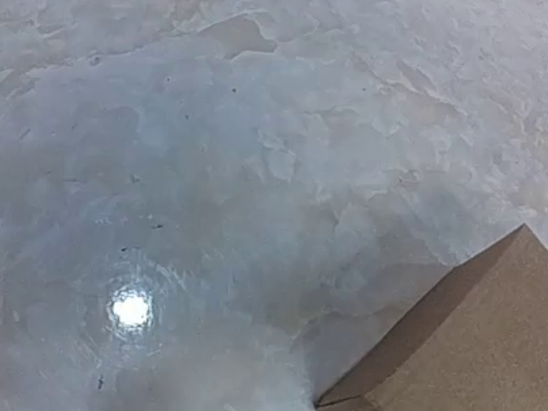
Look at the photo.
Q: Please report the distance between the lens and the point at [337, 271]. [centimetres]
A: 22.8 cm
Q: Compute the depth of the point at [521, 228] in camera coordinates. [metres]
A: 0.191 m
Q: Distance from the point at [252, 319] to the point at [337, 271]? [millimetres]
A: 48 mm
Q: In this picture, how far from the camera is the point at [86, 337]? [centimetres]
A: 18.7 cm
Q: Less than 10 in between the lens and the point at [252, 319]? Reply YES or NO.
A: YES
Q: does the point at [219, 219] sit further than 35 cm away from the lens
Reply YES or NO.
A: NO
